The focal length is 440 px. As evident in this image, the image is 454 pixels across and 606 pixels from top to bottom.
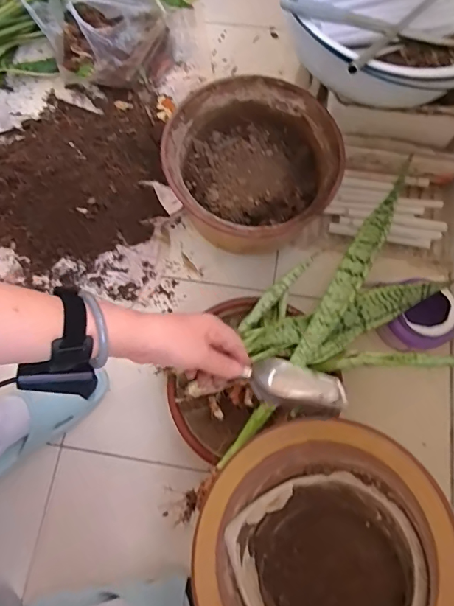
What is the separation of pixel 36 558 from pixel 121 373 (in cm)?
29.1

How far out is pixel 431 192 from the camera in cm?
80.7

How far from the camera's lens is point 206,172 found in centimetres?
69.2

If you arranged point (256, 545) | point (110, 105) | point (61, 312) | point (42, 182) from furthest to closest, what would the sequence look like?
point (110, 105) → point (42, 182) → point (256, 545) → point (61, 312)

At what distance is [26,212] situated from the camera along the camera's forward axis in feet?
2.494

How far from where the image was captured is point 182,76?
2.888ft

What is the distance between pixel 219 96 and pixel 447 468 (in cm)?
66.6

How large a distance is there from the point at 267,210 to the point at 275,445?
34.0cm

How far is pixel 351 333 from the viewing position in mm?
623

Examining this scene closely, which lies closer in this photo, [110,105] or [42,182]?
[42,182]

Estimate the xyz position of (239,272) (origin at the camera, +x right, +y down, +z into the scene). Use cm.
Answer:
(2.2, -5.9, 78.3)

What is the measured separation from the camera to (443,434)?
71.0 cm

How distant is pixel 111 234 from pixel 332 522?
1.841 ft

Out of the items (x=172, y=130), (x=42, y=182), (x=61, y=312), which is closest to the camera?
(x=61, y=312)

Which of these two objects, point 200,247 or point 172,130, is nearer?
point 172,130

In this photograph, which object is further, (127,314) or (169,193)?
(169,193)

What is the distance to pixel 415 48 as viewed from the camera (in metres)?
0.644

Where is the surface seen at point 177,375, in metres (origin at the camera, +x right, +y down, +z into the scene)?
(-0.071, 0.101, 0.642)

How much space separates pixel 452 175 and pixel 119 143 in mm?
608

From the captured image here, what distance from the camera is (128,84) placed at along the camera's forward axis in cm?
83.0

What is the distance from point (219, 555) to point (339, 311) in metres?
0.333

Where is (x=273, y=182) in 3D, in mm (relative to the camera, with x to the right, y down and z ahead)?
(75, -195, 688)

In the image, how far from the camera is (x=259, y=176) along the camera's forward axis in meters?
0.683
